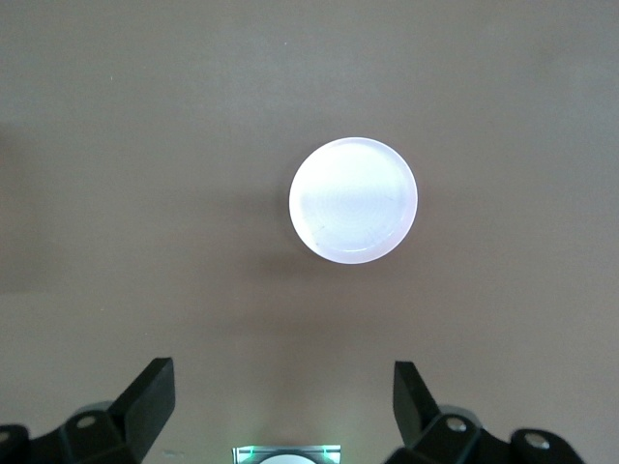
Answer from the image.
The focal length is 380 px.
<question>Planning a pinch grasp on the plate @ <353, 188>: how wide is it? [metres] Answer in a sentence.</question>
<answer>The physical width of the plate @ <353, 188> comes out to 0.185 meters.</answer>
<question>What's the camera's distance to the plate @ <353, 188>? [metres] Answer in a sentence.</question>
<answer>The plate @ <353, 188> has a depth from the camera of 0.546 meters.</answer>
